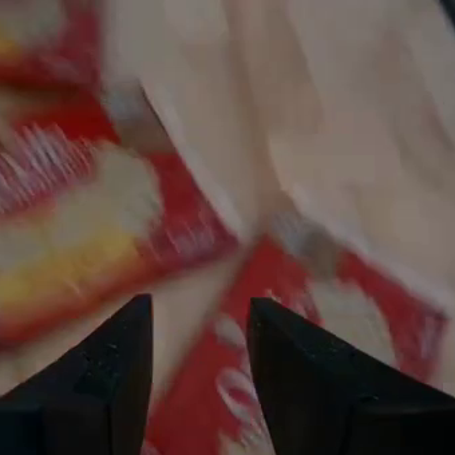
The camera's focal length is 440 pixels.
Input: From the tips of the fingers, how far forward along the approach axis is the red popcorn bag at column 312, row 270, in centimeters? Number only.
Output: 10.4
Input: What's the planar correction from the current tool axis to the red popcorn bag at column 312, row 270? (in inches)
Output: 2.5 right, then 1.3 down
